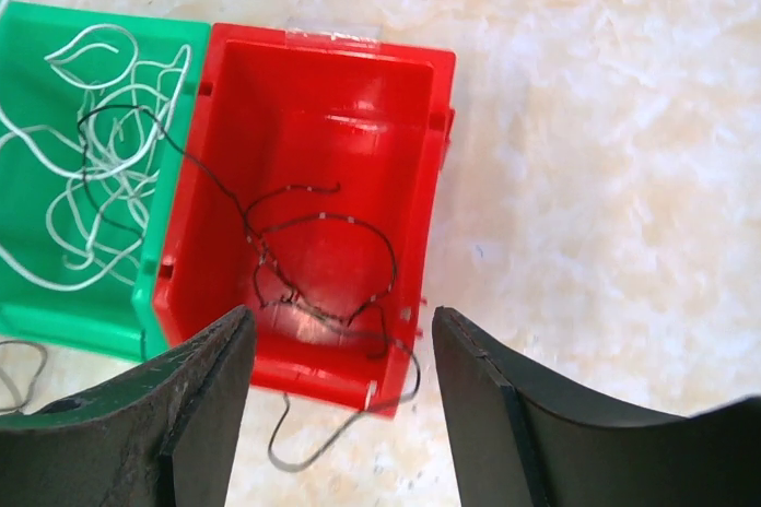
Input: Tell me whether the jaws would still fall short of the red plastic bin at <324, 113> once pushed 7 cm along their axis. Answer in JSON.
Output: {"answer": true}
Input: Forward gap along the approach axis between gripper tips and the green plastic bin at <97, 318> in centimetres? Round it. Answer in JSON.
Output: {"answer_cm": 6}
Input: To get my fingers lined up with the green plastic bin at <97, 318>, which way and how far do I move sideways in centimetres? Round it. Answer in JSON. Count right as positive.
Output: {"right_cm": -14}
Input: Is the red plastic bin at <324, 113> rightward of where the gripper currently is? Answer in JSON.
Output: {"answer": false}
